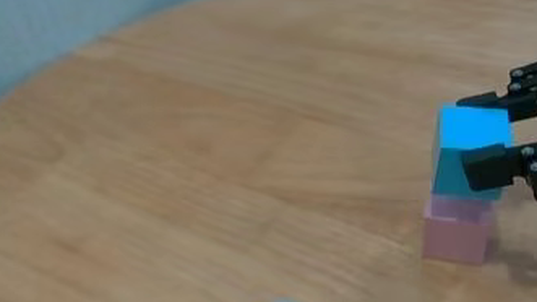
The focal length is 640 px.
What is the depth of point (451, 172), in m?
0.285
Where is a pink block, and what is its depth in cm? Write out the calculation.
Pixel: (458, 223)
Edge pixels: (425, 225), (491, 234)
Size in pixels = √((491 − 425)² + (234 − 225)²) = 67 px
Physical size ≈ 3.0 cm
Depth = focal length × physical size / size in pixels = 640 × 3.0 / 67 = 28.7 cm
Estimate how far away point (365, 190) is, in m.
0.371
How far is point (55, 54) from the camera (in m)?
0.554
